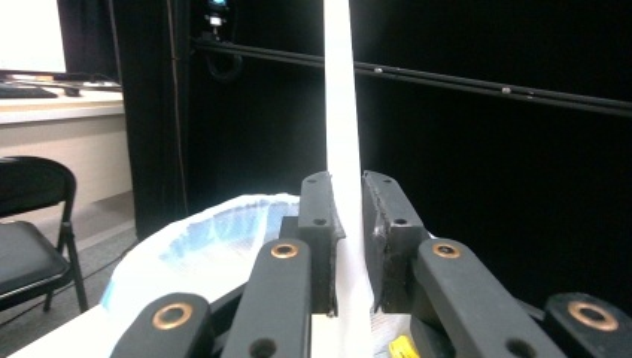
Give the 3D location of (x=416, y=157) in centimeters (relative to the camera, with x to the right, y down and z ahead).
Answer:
(36.6, -8.0, 118.0)

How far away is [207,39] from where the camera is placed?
4.602 ft

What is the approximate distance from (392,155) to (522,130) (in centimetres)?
42.2

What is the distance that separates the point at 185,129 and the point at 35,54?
29.19 inches

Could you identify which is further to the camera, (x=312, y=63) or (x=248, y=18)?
(x=248, y=18)

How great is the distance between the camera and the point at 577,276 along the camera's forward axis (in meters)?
1.054

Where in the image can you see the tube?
(339,90)

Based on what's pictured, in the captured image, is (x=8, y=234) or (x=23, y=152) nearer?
(x=8, y=234)

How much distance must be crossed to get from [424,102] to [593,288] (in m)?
0.820

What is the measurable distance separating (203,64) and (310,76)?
53.9 cm

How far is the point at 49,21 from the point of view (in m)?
1.459

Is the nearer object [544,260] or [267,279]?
[267,279]

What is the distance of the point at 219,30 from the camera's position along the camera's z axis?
1.402 metres

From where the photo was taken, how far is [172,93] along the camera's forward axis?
139.4 centimetres

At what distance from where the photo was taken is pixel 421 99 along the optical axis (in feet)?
3.666

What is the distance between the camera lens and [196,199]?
1661 mm

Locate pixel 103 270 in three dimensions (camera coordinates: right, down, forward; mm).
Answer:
(-977, 420, 1475)

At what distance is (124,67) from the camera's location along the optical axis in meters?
1.210
